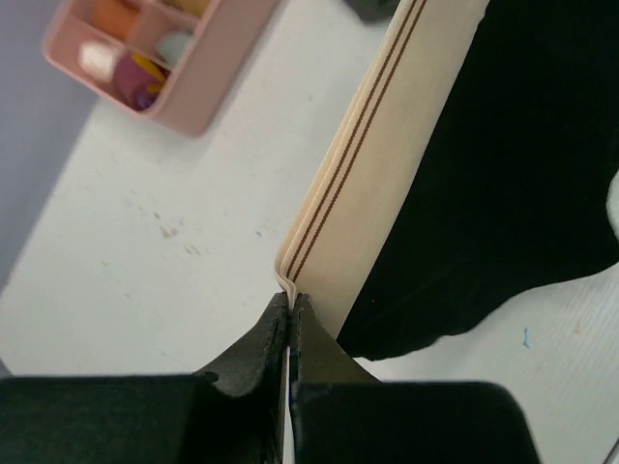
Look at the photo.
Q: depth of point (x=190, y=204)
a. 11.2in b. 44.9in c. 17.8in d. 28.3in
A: c
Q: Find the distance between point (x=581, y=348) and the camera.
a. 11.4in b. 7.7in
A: a
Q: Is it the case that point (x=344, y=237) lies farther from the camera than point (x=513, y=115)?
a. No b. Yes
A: a
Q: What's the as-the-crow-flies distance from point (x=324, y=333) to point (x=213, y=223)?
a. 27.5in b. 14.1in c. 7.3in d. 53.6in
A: b
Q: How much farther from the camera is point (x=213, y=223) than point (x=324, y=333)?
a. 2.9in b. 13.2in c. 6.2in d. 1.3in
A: b
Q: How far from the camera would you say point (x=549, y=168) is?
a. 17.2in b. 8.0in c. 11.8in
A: c
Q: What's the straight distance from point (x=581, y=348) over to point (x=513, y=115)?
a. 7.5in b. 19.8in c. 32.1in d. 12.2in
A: a
